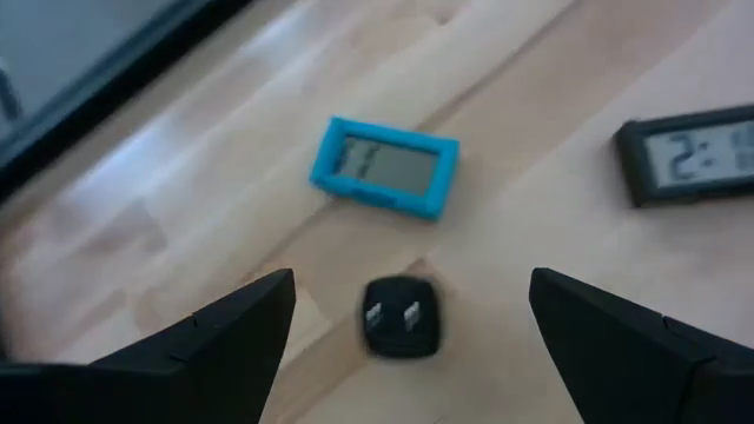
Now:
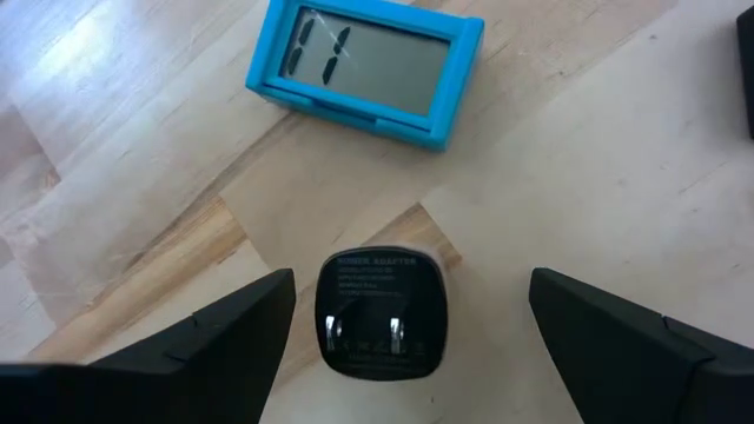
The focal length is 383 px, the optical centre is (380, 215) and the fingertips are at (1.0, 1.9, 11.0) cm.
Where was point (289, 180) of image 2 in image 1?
[332, 243]
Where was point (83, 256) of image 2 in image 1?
[179, 300]
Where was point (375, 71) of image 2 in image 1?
[392, 171]
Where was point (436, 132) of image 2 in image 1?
[432, 208]
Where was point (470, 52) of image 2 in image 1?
[451, 159]
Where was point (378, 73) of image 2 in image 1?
[394, 172]
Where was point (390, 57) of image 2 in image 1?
[402, 163]
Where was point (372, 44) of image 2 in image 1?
[391, 155]
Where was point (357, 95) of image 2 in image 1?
[381, 186]
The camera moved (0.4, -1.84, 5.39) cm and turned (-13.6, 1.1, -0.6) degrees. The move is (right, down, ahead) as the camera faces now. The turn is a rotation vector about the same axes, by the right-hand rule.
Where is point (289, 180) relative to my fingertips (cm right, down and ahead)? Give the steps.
Match in image 1: (332, 243)
Lens distortion: small
Without the rotation = (332, 243) rotated by (13.6, -1.1, 0.6) degrees = (324, 151)
Parallax in x = 324 - 289 = 35 px
Pixels from centre = 324 - 380 = -56 px
Depth = (focal length × move right - pixels from centre × move ahead) / parallax = (383 × 0.4 - (-56) × 5.39) / 35 = (153.2 - (-301.84)) / 35 = 455.04 / 35 = 13.0 cm
Right of the camera = (x - centre x) × depth / focal length = (289 - 380) × 13.0 / 383 = -3.1 cm
Down from the camera = (y - centre y) × depth / focal length = (180 - 215) × 13.0 / 383 = -1.2 cm
Offset = (right, down, depth) - fingertips = (-3.1, -1.2, 13.0) - (1.0, 1.9, 11.0) = (-4.1, -3.1, 2.0) cm
Between the fingers? no
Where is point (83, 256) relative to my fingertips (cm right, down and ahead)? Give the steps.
Match in image 1: (179, 300)
Lens distortion: small
Without the rotation = (179, 300) rotated by (13.6, -1.1, 0.6) degrees = (174, 206)
Parallax in x = 174 - 83 = 91 px
Pixels from centre = 174 - 380 = -206 px
Depth = (focal length × move right - pixels from centre × move ahead) / parallax = (383 × 0.4 - (-206) × 5.39) / 91 = (153.2 - (-1110.34)) / 91 = 1263.54 / 91 = 13.9 cm
Right of the camera ≈ -11.0 cm
Down from the camera ≈ 1.5 cm
Offset = (right, down, depth) - fingertips = (-11.0, 1.5, 13.9) - (1.0, 1.9, 11.0) = (-12.0, -0.4, 2.9) cm
Between the fingers? no
